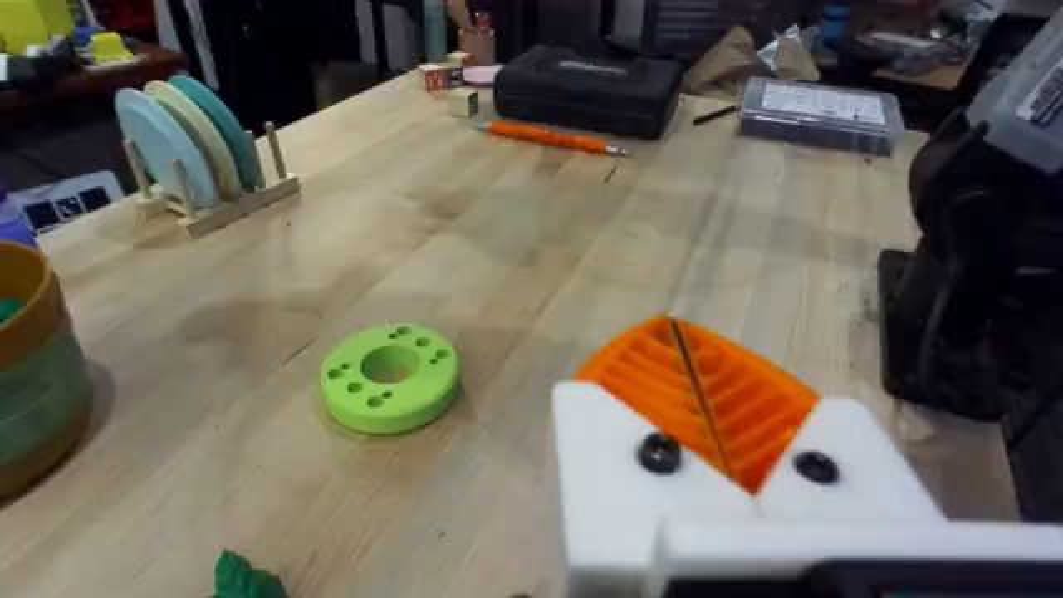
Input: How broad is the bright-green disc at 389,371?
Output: 8.5 centimetres
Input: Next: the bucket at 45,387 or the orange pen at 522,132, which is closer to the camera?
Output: the bucket
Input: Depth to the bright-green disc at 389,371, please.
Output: 41.0 centimetres
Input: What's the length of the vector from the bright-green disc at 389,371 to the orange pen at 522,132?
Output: 45.4 centimetres
